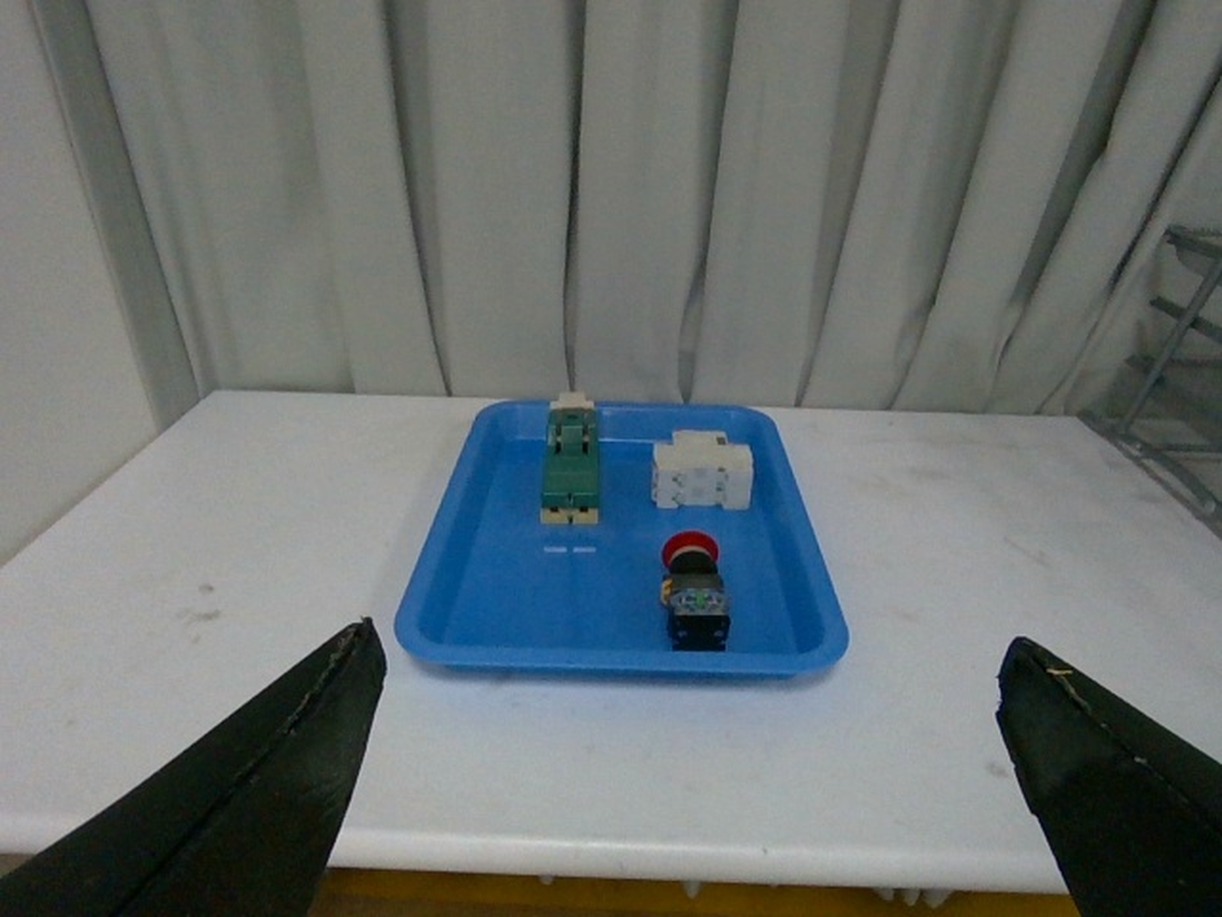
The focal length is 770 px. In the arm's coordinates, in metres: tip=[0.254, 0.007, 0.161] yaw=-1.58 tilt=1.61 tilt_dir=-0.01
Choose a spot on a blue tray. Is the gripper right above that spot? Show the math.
Blue tray: pixel (518, 595)
Spot straight below the gripper: below the image
Error right in the image ≈ -0.065 m
Error up in the image ≈ 0.333 m
Image right, in the arm's axes = (cos(yaw), sin(yaw)) = (cos(-1.58), sin(-1.58)) = (-0.009, -1.000)
Image up, in the arm's axes = (-sin(yaw), cos(yaw)) = (1.000, -0.009)
Move = error right · image right + error up · image up = -0.065 · (-0.009, -1.000) + 0.333 · (1.000, -0.009) = (0.334, 0.062) m
Target = tip + move = (0.254, 0.007) + (0.334, 0.062) = (0.588, 0.069) m
Distance to move = √(0.334² + 0.062²) = 0.340 m
Lined up (within 0.02 m)? 0.340 ≥ 0.02, so no
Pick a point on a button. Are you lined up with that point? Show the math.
Button: pixel (697, 591)
Spot straight below the gripper: below the image
Error right in the image ≈ 0.048 m
Error up in the image ≈ 0.294 m
Image right, in the arm's axes = (cos(yaw), sin(yaw)) = (cos(-1.58), sin(-1.58)) = (-0.009, -1.000)
Image up, in the arm's axes = (-sin(yaw), cos(yaw)) = (1.000, -0.009)
Move = error right · image right + error up · image up = 0.048 · (-0.009, -1.000) + 0.294 · (1.000, -0.009) = (0.294, -0.051) m
Target = tip + move = (0.254, 0.007) + (0.294, -0.051) = (0.548, -0.044) m
Distance to move = √(0.294² + (-0.051)²) = 0.298 m
Lined up (within 0.02 m)? 0.298 ≥ 0.02, so no
